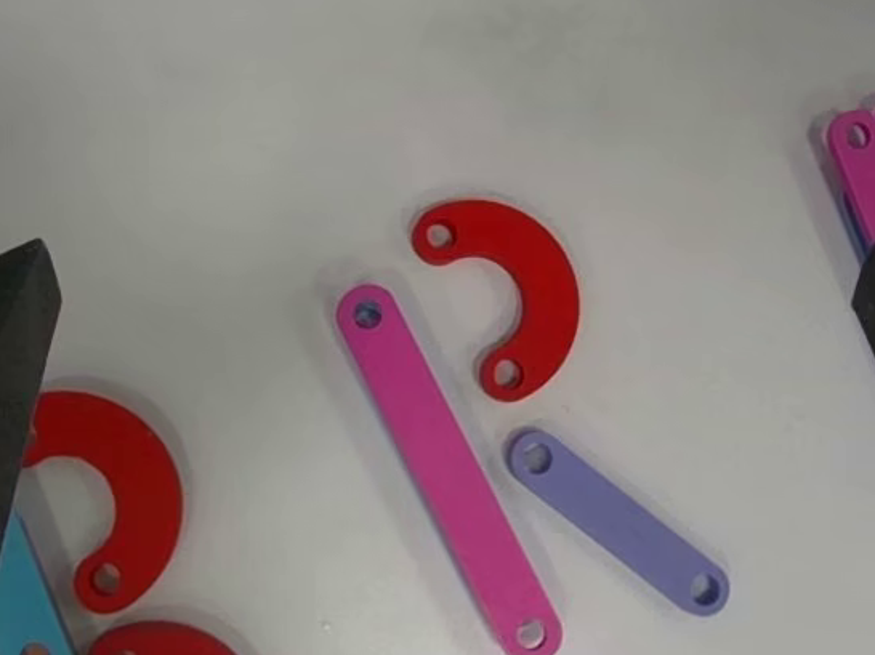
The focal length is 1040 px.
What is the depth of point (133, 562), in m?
0.318
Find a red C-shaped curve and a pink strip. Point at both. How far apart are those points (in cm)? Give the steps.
Red C-shaped curve: at (92, 429), depth ≈ 32.1 cm
Pink strip: at (375, 333), depth ≈ 32.9 cm
Offset across the image ≈ 9.3 cm
Depth offset = 32.9 − 32.1 = 0.8 cm
Straight-line distance = √(offset across the image² + depth offset²) = √(9.3² + 0.8²) = 9.3 cm
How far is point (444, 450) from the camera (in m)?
0.328
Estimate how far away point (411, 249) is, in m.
0.346
